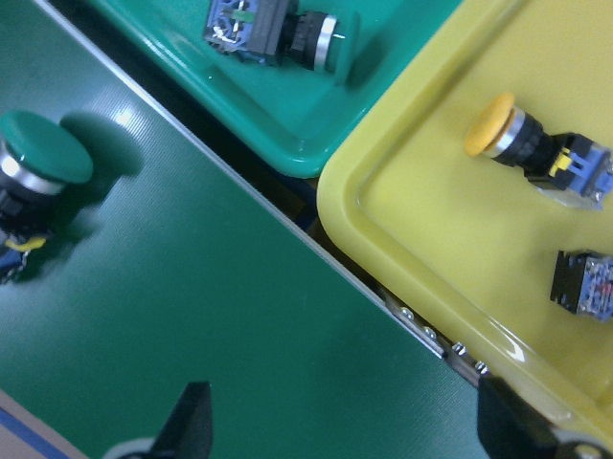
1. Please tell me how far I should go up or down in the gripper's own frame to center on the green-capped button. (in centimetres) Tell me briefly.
About 8.8 cm up.
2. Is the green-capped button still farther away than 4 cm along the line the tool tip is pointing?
no
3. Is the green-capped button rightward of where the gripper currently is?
no
